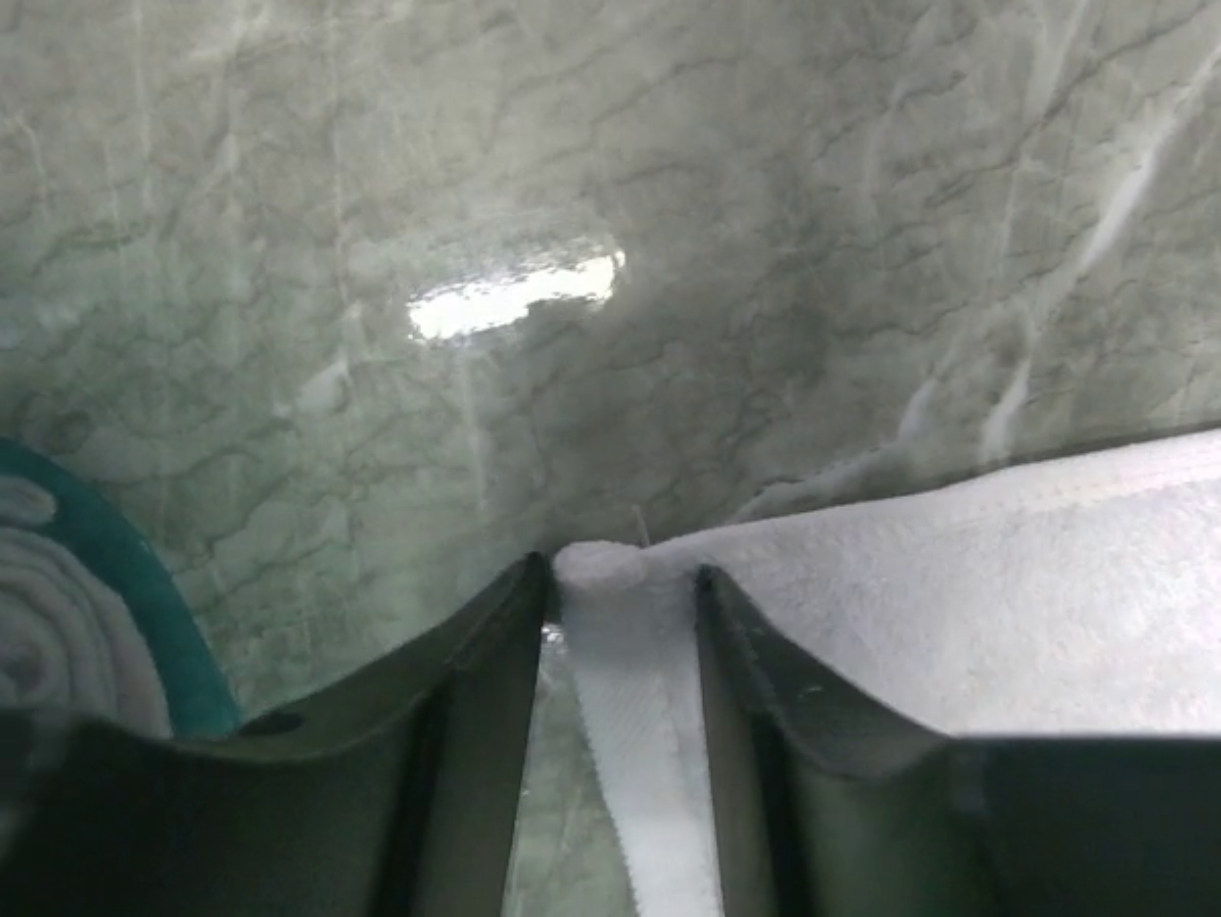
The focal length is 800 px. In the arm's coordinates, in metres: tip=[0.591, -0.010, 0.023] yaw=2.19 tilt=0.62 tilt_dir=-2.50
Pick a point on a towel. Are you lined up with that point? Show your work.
Towel: pixel (1117, 591)
Spot straight below the gripper: (619, 577)
Gap right in the image ≈ 0.094 m
Gap up in the image ≈ -0.002 m
Image right, in the arm's axes = (cos(yaw), sin(yaw)) = (cos(2.19), sin(2.19)) = (-0.580, 0.814)
Image up, in the arm's axes = (-sin(yaw), cos(yaw)) = (-0.814, -0.580)
Move = gap right * image right + gap up * image up = 0.094 * (-0.580, 0.814) + (-0.002) * (-0.814, -0.580) = (-0.053, 0.078) m
Target = tip + move = (0.591, -0.010) + (-0.053, 0.078) = (0.538, 0.068) m
Length of the move = sqrt((-0.053)^2 + 0.078^2) = 0.094 m
Lined up (within 0.02 m)? 0.094 >= 0.02, so no
